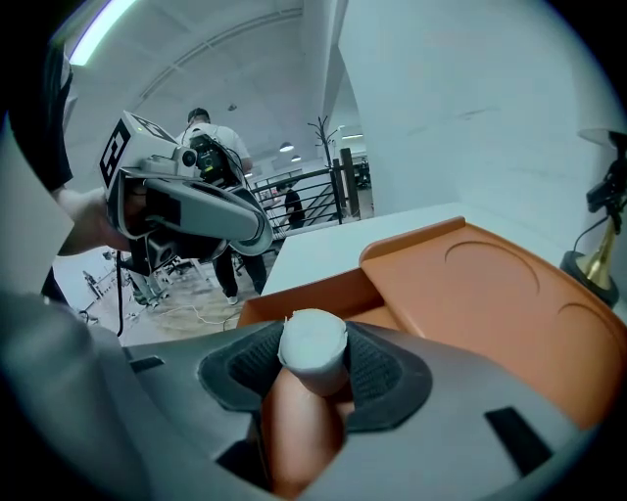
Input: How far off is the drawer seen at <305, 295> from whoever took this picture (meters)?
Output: 0.140 m.
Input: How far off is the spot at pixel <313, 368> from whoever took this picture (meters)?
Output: 0.067 m.
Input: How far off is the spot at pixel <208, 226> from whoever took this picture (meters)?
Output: 0.101 m.
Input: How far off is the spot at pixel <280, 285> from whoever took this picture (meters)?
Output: 0.250 m.
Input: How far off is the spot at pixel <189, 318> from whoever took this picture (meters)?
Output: 1.503 m.
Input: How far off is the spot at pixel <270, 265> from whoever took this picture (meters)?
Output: 2.046 m.
